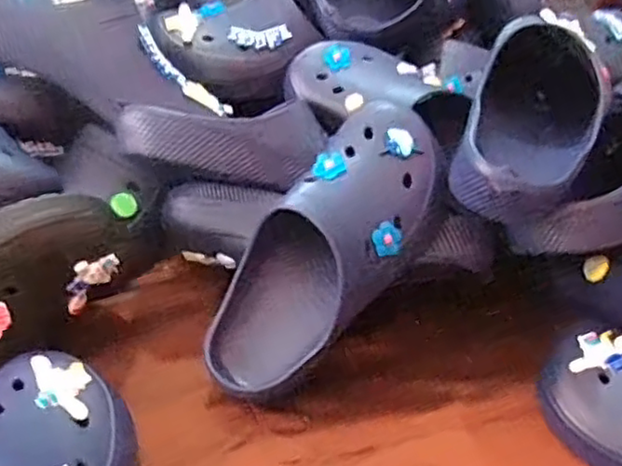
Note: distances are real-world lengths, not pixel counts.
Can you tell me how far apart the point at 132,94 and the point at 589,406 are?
1.581ft

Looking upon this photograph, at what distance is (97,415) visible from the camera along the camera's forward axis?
0.45 m

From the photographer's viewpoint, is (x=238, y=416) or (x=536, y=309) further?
(x=536, y=309)

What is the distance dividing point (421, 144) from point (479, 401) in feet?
0.71

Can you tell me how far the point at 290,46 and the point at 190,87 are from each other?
0.408 feet

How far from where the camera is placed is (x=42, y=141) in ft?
2.23

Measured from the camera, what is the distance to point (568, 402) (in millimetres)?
521

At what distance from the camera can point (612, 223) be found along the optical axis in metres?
0.52

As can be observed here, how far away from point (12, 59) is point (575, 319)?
56.1cm

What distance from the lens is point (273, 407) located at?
1.690 feet

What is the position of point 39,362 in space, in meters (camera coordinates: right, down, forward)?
(-0.194, 0.093, 0.472)

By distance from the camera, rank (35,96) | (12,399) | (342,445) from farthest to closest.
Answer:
1. (35,96)
2. (342,445)
3. (12,399)

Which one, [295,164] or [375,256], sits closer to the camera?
[375,256]

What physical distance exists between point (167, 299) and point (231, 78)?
258 mm

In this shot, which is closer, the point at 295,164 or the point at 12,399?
the point at 12,399

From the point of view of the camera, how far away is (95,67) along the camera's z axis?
0.62m

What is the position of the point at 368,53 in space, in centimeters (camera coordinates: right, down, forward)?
(5.6, -17.4, 66.7)

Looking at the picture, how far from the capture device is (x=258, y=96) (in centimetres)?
72.8

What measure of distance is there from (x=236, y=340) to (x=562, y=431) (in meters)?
0.27

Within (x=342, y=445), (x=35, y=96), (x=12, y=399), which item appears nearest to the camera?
(x=12, y=399)

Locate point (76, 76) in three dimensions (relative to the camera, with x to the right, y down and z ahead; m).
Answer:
(-0.215, -0.142, 0.627)

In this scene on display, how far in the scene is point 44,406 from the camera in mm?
435

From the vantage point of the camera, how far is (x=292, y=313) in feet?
1.64
